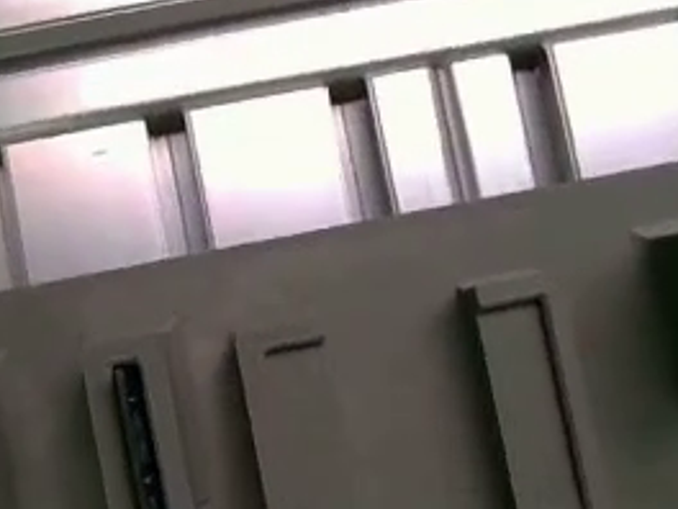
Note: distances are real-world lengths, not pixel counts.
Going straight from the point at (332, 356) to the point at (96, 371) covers 51 millimetres.
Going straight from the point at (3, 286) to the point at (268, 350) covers 59 millimetres.
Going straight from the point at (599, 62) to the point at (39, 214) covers 124 millimetres.
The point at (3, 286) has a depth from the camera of 208 millimetres.
